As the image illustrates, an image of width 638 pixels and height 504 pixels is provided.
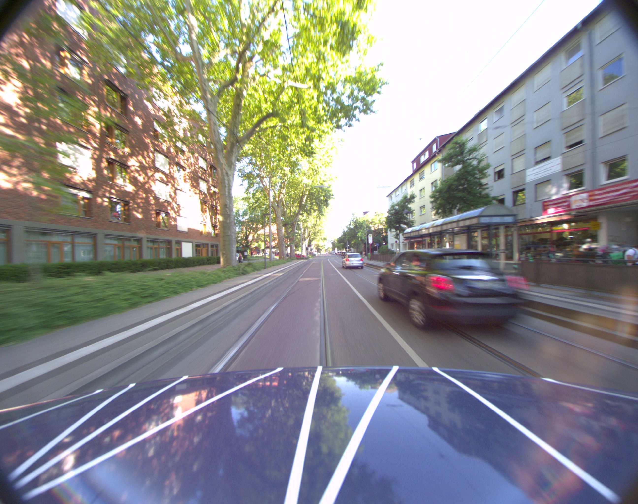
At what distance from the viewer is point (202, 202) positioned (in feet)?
102

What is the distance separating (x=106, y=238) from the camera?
1748cm

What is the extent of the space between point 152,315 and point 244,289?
132 inches

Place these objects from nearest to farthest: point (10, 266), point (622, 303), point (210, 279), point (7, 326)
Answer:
point (7, 326)
point (622, 303)
point (210, 279)
point (10, 266)

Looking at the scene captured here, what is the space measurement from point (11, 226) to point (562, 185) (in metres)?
33.0

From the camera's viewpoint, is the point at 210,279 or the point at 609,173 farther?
the point at 609,173

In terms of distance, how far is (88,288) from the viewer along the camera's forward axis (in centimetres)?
546

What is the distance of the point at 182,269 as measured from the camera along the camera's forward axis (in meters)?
22.4

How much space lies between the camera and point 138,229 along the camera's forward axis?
20.2m

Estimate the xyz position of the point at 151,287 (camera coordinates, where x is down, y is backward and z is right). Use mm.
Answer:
(943, -6332, -4771)

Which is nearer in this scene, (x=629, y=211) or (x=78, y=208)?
(x=629, y=211)

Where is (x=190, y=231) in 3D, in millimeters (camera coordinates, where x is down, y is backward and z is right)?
(-2899, -28202, -16328)

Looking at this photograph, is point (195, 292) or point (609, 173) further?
point (609, 173)

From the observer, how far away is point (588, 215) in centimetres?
1312

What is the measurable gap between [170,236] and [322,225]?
165 ft

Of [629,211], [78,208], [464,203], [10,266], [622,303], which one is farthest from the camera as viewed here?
[464,203]

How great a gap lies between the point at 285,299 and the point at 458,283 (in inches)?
245

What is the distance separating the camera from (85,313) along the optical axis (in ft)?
14.8

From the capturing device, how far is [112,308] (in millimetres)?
4836

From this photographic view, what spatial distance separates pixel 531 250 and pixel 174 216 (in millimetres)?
35271

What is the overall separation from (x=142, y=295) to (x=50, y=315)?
195cm

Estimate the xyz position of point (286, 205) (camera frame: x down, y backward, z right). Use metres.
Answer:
(-10.94, -50.11, -7.66)

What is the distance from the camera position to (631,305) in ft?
17.8
